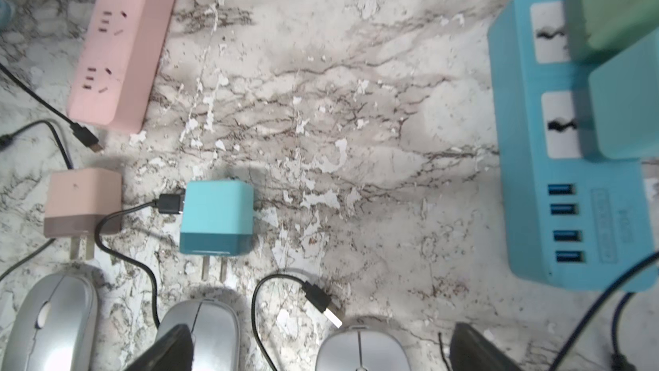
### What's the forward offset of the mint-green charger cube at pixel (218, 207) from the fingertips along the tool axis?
8.2 cm

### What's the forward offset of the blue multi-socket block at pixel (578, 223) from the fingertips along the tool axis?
5.3 cm

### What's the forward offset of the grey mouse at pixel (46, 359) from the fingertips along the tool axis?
4.6 cm

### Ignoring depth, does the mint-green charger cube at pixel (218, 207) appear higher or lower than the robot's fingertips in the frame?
higher

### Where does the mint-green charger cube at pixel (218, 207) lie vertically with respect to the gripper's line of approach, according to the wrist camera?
0.4 cm up

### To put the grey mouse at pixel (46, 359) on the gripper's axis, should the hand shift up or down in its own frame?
down

